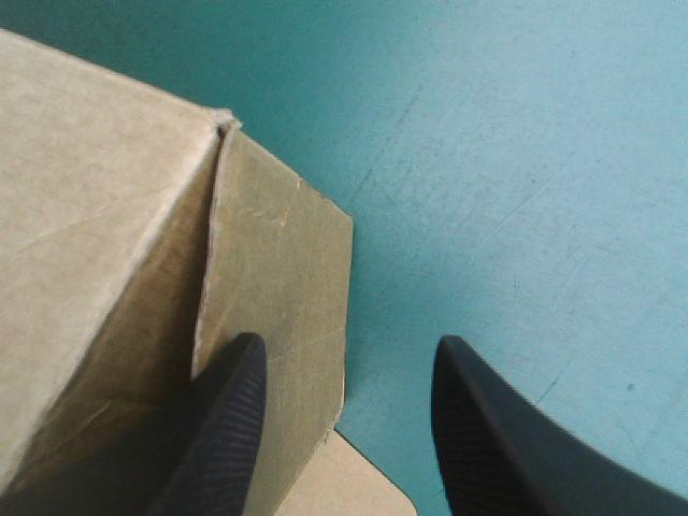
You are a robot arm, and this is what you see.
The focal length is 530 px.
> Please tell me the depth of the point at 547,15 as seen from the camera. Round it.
0.29 m
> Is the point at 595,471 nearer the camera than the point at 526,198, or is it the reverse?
the point at 595,471
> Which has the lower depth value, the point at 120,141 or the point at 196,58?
the point at 120,141
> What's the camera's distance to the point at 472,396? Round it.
0.09 m
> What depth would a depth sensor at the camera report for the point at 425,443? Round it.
0.29 m
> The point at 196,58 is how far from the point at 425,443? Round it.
0.25 m
